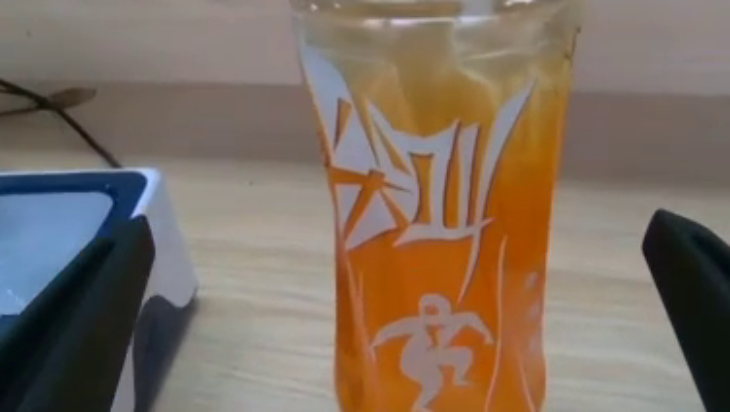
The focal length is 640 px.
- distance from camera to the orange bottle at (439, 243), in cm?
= 15.2
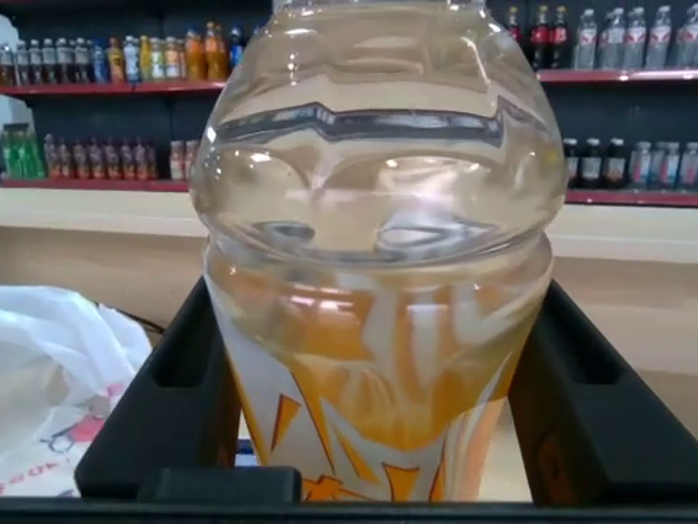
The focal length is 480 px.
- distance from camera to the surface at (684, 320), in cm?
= 50.7
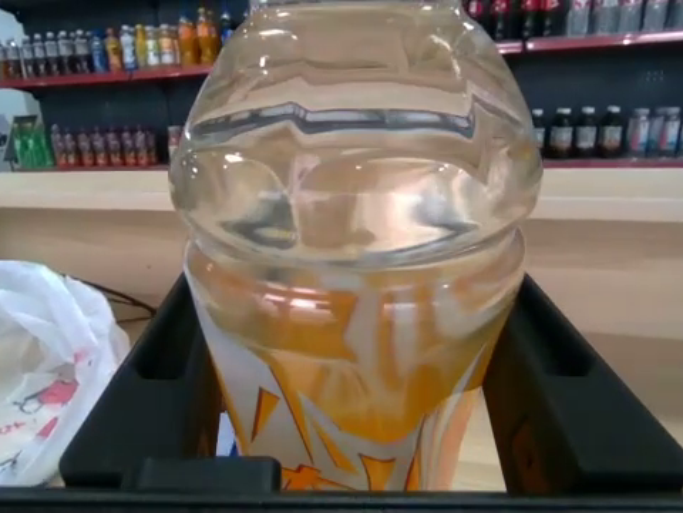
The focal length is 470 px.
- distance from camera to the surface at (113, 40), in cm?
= 204.6
